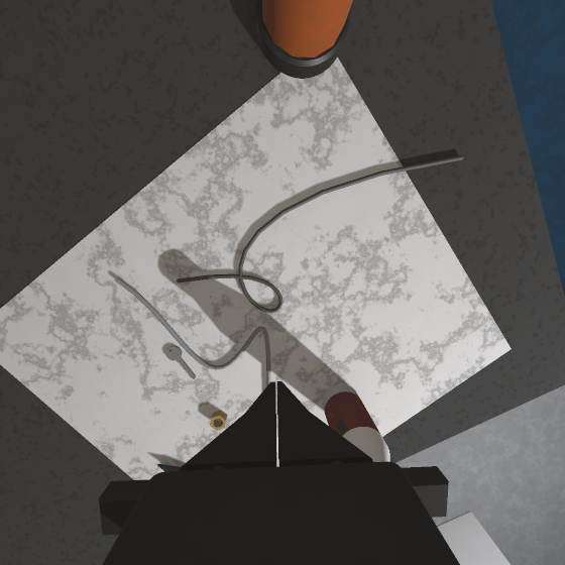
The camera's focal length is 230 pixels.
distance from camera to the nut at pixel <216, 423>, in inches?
roughly 11.9 inches
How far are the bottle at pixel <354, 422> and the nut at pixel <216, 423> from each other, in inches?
roughly 7.0 inches
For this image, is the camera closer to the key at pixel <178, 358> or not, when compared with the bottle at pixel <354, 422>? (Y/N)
N
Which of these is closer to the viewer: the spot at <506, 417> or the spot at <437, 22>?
the spot at <437, 22>
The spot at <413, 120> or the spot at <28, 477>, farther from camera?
the spot at <28, 477>
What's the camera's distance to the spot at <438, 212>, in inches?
roughly 10.8 inches
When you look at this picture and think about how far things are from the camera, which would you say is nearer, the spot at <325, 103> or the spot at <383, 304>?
the spot at <325, 103>
